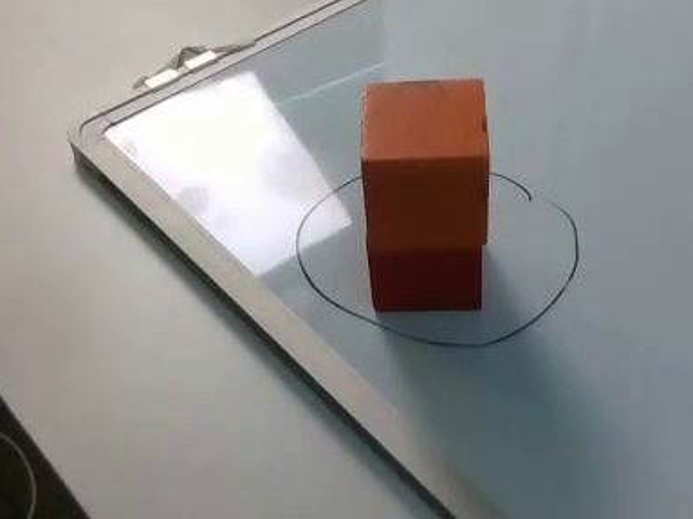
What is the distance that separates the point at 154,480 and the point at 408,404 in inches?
4.36

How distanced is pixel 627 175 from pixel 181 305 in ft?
0.761

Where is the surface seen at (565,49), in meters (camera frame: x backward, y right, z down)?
(-0.637, 0.126, -0.120)

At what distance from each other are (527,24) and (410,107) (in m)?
0.236

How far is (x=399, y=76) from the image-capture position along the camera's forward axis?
2.065 ft

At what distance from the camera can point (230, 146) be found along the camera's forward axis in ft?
1.950

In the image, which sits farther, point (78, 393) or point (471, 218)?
point (78, 393)

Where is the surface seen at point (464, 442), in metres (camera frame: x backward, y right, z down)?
(-0.450, 0.049, 0.076)

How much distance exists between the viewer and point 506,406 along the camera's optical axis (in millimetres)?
462

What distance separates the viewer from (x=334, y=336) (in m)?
0.495

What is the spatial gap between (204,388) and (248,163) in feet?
0.483

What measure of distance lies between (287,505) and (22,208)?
0.768 feet

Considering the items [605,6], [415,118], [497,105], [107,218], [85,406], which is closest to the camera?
[415,118]

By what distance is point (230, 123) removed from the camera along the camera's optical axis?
23.98 inches

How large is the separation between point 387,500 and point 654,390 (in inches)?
4.89

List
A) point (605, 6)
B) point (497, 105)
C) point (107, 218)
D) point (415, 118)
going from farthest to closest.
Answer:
1. point (605, 6)
2. point (497, 105)
3. point (107, 218)
4. point (415, 118)

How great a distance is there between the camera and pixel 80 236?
557 mm

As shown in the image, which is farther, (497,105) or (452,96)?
(497,105)

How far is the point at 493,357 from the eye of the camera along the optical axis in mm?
480

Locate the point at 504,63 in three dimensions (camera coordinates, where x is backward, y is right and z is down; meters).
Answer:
(-0.631, 0.090, -0.111)

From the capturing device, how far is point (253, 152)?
0.591 meters

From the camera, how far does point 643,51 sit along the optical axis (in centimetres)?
63.0

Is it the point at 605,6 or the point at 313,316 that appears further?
the point at 605,6
